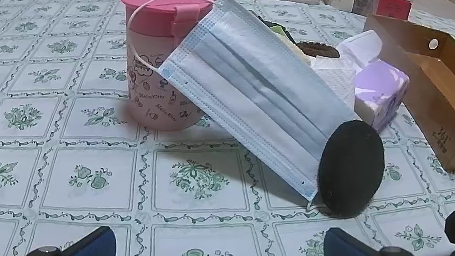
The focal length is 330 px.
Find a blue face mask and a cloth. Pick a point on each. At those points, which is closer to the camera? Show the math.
Blue face mask: pixel (230, 66), depth ≈ 27.3 cm
Cloth: pixel (8, 98), depth ≈ 34.7 cm
Depths: 27.3 < 34.7
Closer: blue face mask
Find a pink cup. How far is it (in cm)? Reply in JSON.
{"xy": [163, 22], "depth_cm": 26.2}
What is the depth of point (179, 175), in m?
0.299
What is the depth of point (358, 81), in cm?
31.8
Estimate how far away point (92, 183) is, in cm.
27.8
